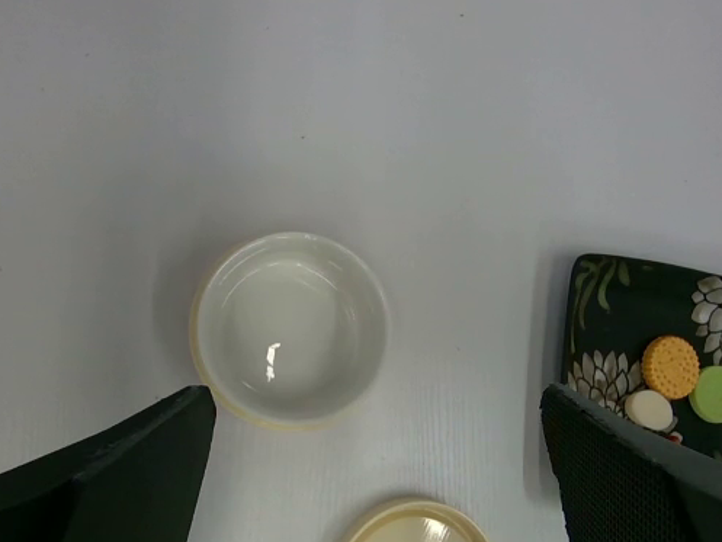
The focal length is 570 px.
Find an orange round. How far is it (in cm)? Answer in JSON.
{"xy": [670, 361], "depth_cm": 42.6}
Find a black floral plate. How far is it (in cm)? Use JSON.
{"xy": [628, 302], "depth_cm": 42.8}
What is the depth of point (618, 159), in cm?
45.5
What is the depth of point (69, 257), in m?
0.337
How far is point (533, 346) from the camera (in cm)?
41.7
